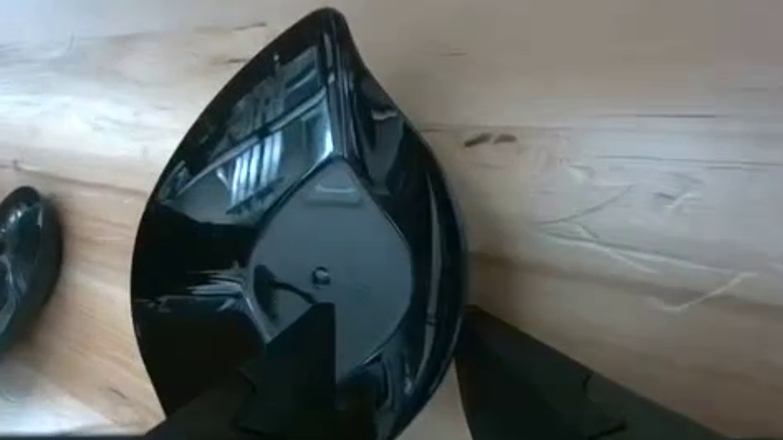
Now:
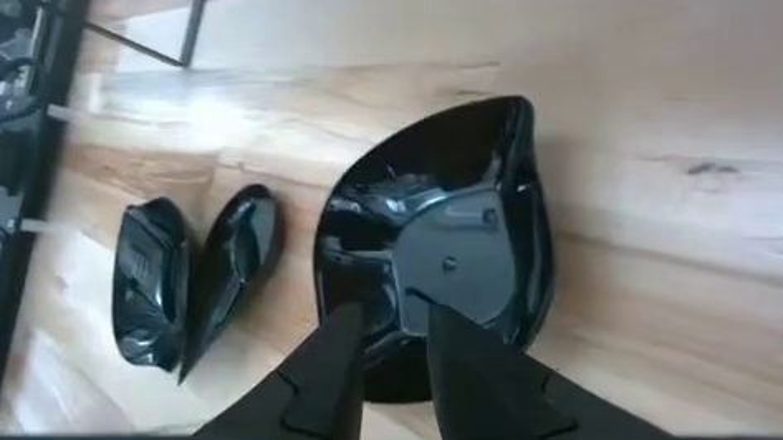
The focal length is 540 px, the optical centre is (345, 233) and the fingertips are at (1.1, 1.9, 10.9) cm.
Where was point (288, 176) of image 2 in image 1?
[65, 174]
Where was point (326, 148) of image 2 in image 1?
[103, 137]
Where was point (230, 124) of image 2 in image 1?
[2, 114]
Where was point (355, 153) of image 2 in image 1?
[134, 140]
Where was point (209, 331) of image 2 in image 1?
out of view
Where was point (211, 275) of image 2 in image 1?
out of view
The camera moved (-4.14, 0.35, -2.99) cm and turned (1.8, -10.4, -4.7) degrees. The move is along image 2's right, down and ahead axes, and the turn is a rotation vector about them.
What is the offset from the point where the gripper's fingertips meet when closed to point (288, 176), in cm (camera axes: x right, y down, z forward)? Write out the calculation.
Same point in image 1: (65, 174)
Lens distortion: small
Corrected for the turn = (65, 174) rotated by (-1.8, 10.4, 4.7) degrees = (185, 177)
Disparity in x = 185 - 288 = -103 px
Pixels from centre = 185 - 345 = -160 px
Depth = (focal length × move right - pixels from centre × move ahead) / disparity = (540 × (-4.14) - (-160) × (-2.99)) / (-103) = (-2235.6 - 478.4) / (-103) = -2714 / (-103) = 26.3 cm
Right of the camera = (x - centre x) × depth / focal length = (288 - 345) × 26.3 / 540 = -2.8 cm
Down from the camera = (y - centre y) × depth / focal length = (176 - 233) × 26.3 / 540 = -2.8 cm
Offset = (right, down, depth) - fingertips = (-2.8, -2.8, 26.3) - (1.1, 1.9, 10.9) = (-3.9, -4.7, 15.4) cm
Between the fingers? no
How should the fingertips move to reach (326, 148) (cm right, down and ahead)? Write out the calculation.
Same point in image 1: (103, 137)
Lens distortion: small
Corrected for the turn = (103, 137) rotated by (-1.8, 10.4, 4.7) degrees = (221, 145)
Disparity in x = 221 - 326 = -105 px
Pixels from centre = 221 - 345 = -124 px
Depth = (focal length × move right - pixels from centre × move ahead) / disparity = (540 × (-4.14) - (-124) × (-2.99)) / (-105) = (-2235.6 - 370.76) / (-105) = -2606.36 / (-105) = 24.8 cm
Right of the camera = (x - centre x) × depth / focal length = (326 - 345) × 24.8 / 540 = -0.9 cm
Down from the camera = (y - centre y) × depth / focal length = (148 - 233) × 24.8 / 540 = -3.9 cm
Offset = (right, down, depth) - fingertips = (-0.9, -3.9, 24.8) - (1.1, 1.9, 10.9) = (-2.0, -5.8, 13.9) cm
Between the fingers? no
